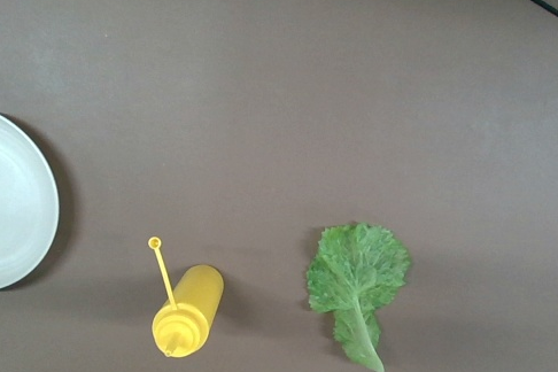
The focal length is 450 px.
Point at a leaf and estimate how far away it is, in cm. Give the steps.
Location: (355, 280)
Edges: (340, 343), (369, 225)
Size in pixels = sqrt((369 - 340)^2 + (343 - 225)^2) = 122 px
True size: about 14.0 cm
Depth = focal length * true size / size in pixels = 450 * 14.0 / 122 = 51.6 cm
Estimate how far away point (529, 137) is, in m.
0.50
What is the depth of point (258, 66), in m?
0.47
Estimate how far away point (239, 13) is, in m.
0.46
